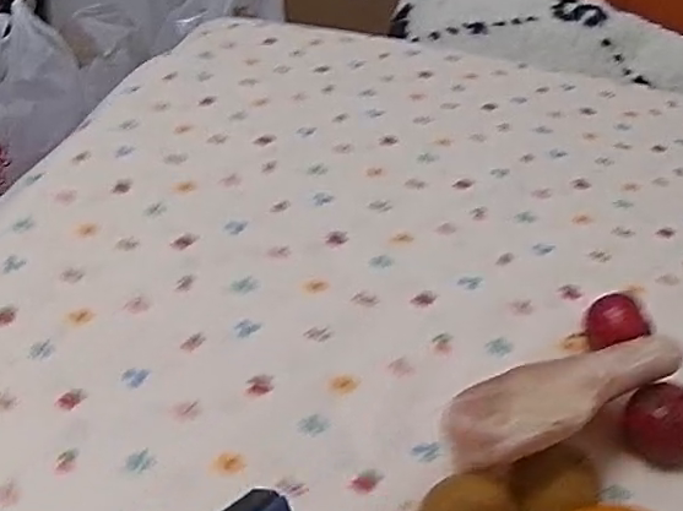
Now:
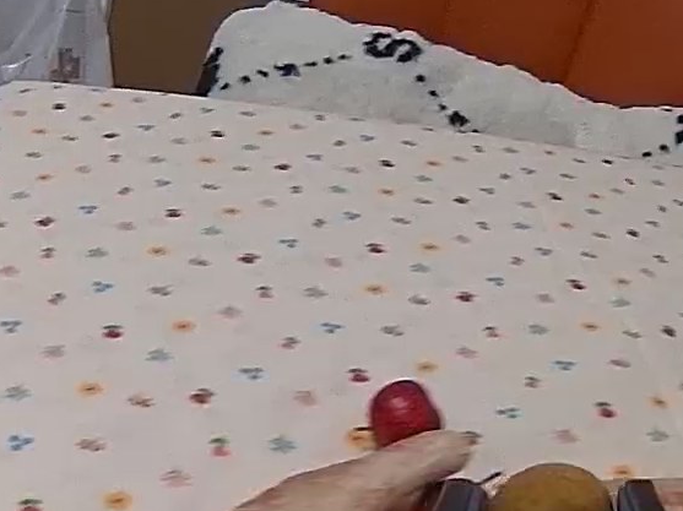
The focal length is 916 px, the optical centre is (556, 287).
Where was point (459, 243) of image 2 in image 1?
[658, 185]
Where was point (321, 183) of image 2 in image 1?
[527, 123]
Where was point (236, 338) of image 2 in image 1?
[453, 252]
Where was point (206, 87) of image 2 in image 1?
[400, 38]
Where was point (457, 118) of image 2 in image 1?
[643, 81]
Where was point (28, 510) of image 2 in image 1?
[256, 387]
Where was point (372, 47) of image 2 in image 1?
[559, 10]
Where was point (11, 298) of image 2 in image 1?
[235, 203]
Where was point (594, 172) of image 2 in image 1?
out of view
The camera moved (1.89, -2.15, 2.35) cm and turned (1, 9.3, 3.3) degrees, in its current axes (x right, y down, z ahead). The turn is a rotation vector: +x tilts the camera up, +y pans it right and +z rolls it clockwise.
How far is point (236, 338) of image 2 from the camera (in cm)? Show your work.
Match in image 1: (453, 252)
Lens distortion: too large to triangulate
Depth ≈ 30.6 cm
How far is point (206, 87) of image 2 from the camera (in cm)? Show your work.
Match in image 1: (400, 38)
Lens distortion: too large to triangulate
Depth ≈ 73.4 cm
